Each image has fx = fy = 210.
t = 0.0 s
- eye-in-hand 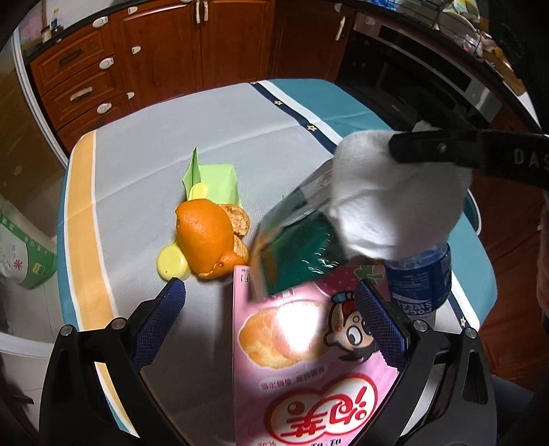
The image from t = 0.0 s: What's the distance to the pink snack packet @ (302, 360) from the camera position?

around 10.4 cm

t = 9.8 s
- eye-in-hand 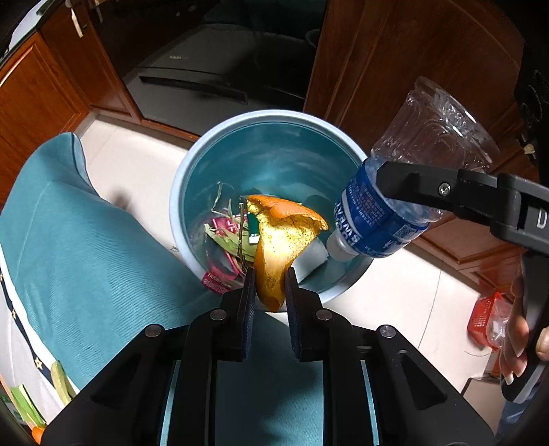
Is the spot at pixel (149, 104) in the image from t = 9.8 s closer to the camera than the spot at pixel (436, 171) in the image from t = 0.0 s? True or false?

false

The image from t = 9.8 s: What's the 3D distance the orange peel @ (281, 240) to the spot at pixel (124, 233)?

around 14.4 cm

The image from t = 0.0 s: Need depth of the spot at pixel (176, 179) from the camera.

around 21.5 cm

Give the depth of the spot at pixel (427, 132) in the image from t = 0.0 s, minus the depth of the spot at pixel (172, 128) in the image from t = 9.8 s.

-52.0 cm

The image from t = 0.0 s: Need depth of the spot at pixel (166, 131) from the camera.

around 25.6 cm

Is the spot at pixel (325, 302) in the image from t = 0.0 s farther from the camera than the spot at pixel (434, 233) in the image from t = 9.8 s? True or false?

false

